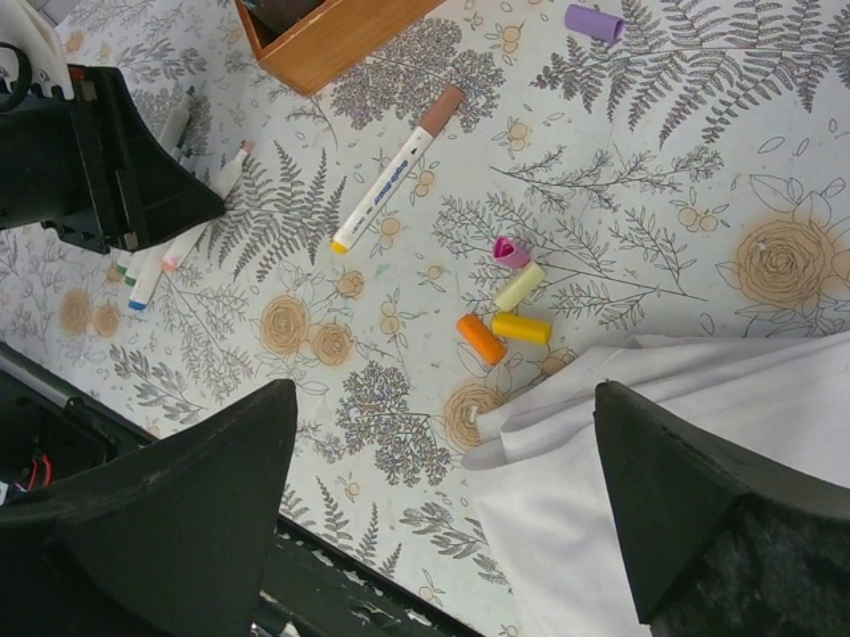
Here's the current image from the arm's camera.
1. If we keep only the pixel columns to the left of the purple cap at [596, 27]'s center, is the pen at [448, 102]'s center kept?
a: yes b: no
a
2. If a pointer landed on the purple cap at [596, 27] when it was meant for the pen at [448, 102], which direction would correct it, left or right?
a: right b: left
b
